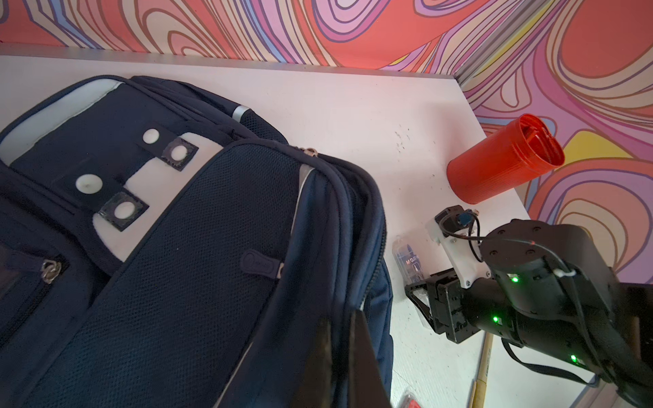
<question>Tell me the distance from the viewpoint to the spot at pixel (296, 37). Give it in cm.</question>
<answer>44.2</answer>
<question>depth from camera for the spot at pixel (568, 246)
Give it in cm.</question>
<answer>18.1</answer>
<question>Compared with the spot at pixel (512, 303), is the spot at pixel (381, 100) farther from the camera?</question>
<answer>Yep.</answer>
<question>From where the camera stands, is the spot at pixel (175, 138) or the spot at pixel (377, 123) closer?</question>
<answer>spot at pixel (175, 138)</answer>
<question>How far off is the spot at pixel (568, 246) from the spot at pixel (381, 100)? Give it in cm.</question>
<answer>42.6</answer>
<question>Estimate how far from the lens the spot at pixel (311, 138) is. Give it in cm.</question>
<answer>41.5</answer>
